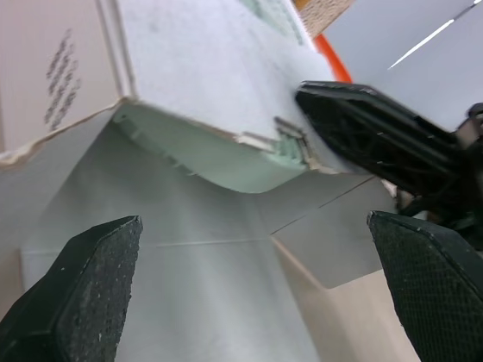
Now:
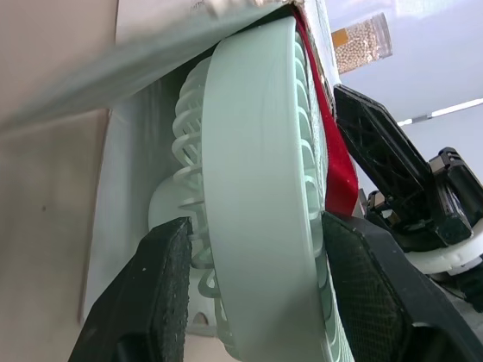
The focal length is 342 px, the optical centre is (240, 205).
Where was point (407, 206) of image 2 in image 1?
[443, 204]
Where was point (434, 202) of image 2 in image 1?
[476, 200]
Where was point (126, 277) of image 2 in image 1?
on the gripper
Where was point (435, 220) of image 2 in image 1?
out of view
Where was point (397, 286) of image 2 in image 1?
on the gripper
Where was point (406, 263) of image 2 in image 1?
on the gripper
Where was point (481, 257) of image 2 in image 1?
out of view
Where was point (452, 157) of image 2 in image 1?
out of view
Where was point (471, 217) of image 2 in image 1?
out of view
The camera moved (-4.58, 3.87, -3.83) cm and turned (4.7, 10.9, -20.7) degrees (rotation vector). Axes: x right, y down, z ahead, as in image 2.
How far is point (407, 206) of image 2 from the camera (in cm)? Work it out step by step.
Match in image 1: (443, 204)
Lens distortion: small
Corrected for the turn = (443, 204) rotated by (-4.7, -10.9, 20.7) degrees = (350, 286)
Parallax in y = 286 - 206 = 80 px
Pixels from centre = 286 - 205 = 81 px
Depth = (focal length * move down - pixels from centre * move ahead) / parallax = (342 * 3.87 - 81 * (-3.83)) / 80 = (1323.54 - (-310.23)) / 80 = 1633.77 / 80 = 20.4 cm
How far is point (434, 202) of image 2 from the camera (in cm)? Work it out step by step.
Match in image 1: (476, 200)
Lens distortion: small
Corrected for the turn = (476, 200) rotated by (-4.7, -10.9, 20.7) degrees = (377, 292)
Parallax in y = 292 - 202 = 90 px
Pixels from centre = 292 - 205 = 87 px
Depth = (focal length * move down - pixels from centre * move ahead) / parallax = (342 * 3.87 - 87 * (-3.83)) / 90 = (1323.54 - (-333.21)) / 90 = 1656.75 / 90 = 18.4 cm
